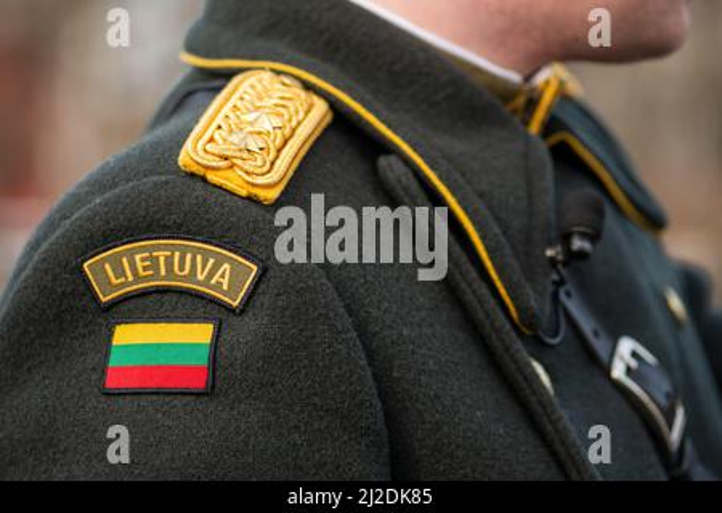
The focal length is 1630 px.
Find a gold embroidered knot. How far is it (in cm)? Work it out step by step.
Location: (255, 133)
Endpoints: (201, 175), (313, 93)
Size in pixels = sqrt((313 - 201)**2 + (175 - 93)**2) = 139 px
Physical size ~ 6.4 cm
Depth = focal length * physical size / size in pixels = 1630 * 6.4 / 139 = 75.1 cm
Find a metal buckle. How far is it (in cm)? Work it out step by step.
Location: (655, 411)
Endpoints: (618, 342), (679, 448)
Size in pixels = sqrt((679 - 618)**2 + (448 - 342)**2) = 122 px
Physical size ~ 6.3 cm
Depth = focal length * physical size / size in pixels = 1630 * 6.3 / 122 = 84.2 cm
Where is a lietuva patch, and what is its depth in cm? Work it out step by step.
Location: (170, 270)
Endpoints: (82, 268), (259, 273)
Size in pixels = sqrt((259 - 82)**2 + (273 - 268)**2) = 177 px
Physical size ~ 7.6 cm
Depth = focal length * physical size / size in pixels = 1630 * 7.6 / 177 = 70.0 cm
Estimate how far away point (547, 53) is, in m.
0.868
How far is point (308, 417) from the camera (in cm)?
69.5
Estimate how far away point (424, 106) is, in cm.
80.8
